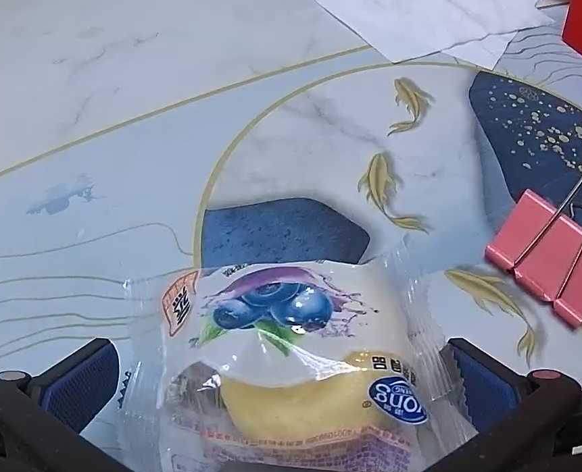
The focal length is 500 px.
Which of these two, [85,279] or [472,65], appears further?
[472,65]

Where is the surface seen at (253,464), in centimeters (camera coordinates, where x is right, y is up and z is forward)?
(-1.0, -6.0, 12.3)

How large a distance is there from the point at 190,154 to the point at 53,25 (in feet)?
0.733

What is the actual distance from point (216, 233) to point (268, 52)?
0.148 m

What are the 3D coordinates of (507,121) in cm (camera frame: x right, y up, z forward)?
(12.0, 6.3, 25.8)

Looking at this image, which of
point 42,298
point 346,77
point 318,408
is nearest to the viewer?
point 318,408

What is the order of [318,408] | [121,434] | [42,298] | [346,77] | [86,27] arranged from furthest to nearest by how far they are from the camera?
[86,27] > [346,77] > [42,298] > [121,434] > [318,408]

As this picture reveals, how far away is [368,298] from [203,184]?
12.2 centimetres

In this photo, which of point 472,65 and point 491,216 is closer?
point 491,216

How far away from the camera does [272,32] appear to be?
0.322m

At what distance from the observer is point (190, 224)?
0.721 feet

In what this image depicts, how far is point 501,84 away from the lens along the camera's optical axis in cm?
28.0

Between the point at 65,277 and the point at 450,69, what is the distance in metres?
0.246

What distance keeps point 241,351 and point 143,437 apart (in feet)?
0.183

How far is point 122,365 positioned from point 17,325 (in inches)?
2.18

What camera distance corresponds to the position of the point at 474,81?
28.3 centimetres

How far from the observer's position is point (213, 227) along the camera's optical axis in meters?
0.218

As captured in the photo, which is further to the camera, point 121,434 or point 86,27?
point 86,27

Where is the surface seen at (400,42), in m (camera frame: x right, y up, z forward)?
(0.072, 0.126, 0.309)

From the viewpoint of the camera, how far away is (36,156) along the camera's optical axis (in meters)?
0.254

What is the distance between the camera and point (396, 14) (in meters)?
0.330

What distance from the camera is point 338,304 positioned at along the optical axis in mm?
135

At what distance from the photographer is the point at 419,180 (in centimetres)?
23.2
